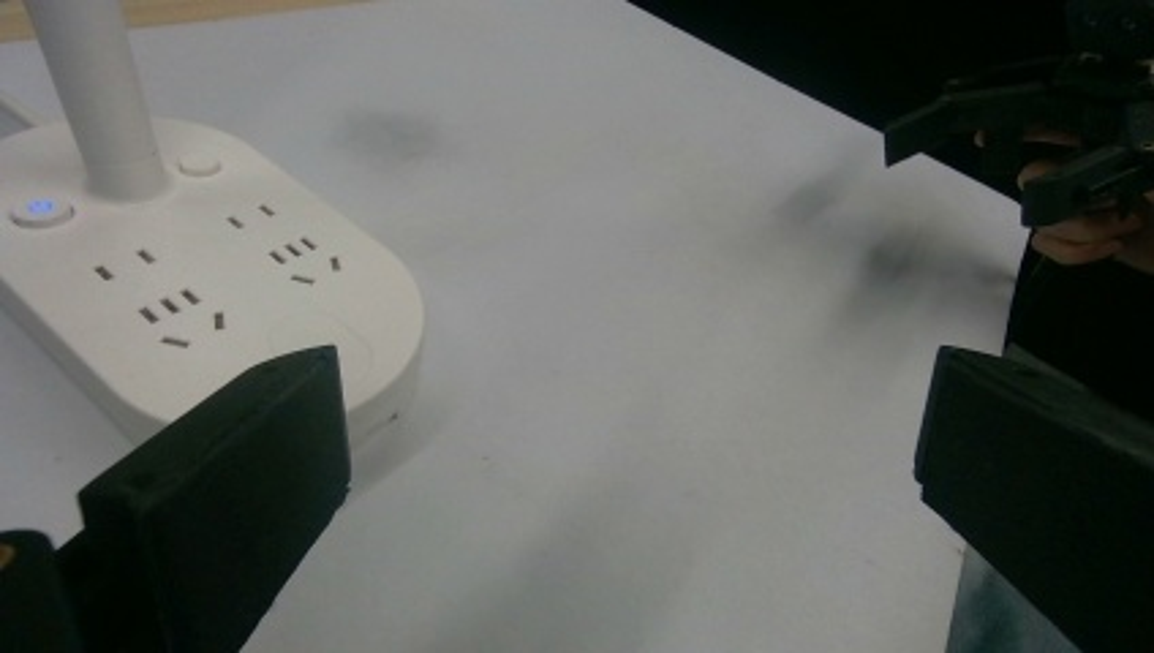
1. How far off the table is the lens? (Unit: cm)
18 cm
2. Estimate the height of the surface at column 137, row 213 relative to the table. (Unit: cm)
3 cm
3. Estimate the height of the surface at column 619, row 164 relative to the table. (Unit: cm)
0 cm
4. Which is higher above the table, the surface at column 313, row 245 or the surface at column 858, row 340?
the surface at column 313, row 245
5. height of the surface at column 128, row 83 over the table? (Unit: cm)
7 cm
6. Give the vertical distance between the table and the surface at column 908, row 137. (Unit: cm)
8 cm
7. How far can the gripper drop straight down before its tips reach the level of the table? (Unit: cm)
10 cm
